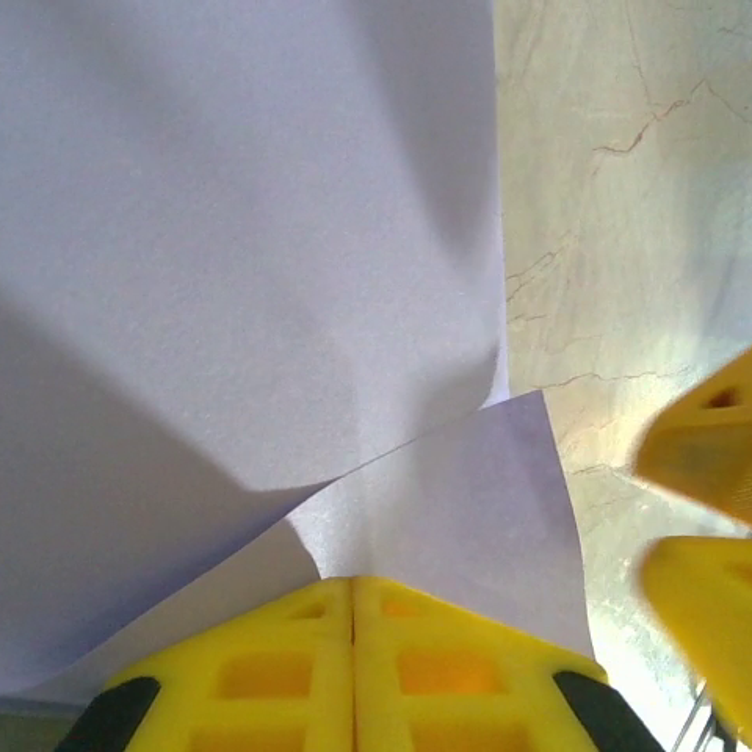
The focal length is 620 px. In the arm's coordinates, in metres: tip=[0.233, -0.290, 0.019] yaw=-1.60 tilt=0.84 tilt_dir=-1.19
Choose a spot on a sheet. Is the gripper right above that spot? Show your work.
Sheet: at (168, 235)
Spot straight below the gripper: (339, 604)
Offset right in the picture: about -0.028 m
Offset up in the picture: about 0.054 m
Picture right, in the arm's axes = (cos(yaw), sin(yaw)) = (cos(-1.60), sin(-1.60)) = (-0.029, -1.000)
Picture up, in the arm's axes = (-sin(yaw), cos(yaw)) = (1.000, -0.029)
Move = offset right * picture right + offset up * picture up = -0.028 * (-0.029, -1.000) + 0.054 * (1.000, -0.029) = (0.055, 0.026) m
New position = tip + move = (0.233, -0.290) + (0.055, 0.026) = (0.288, -0.264) m
Length of the move = sqrt(0.055^2 + 0.026^2) = 0.061 m
Lined up (within 0.02 m)? 0.061 >= 0.02, so no
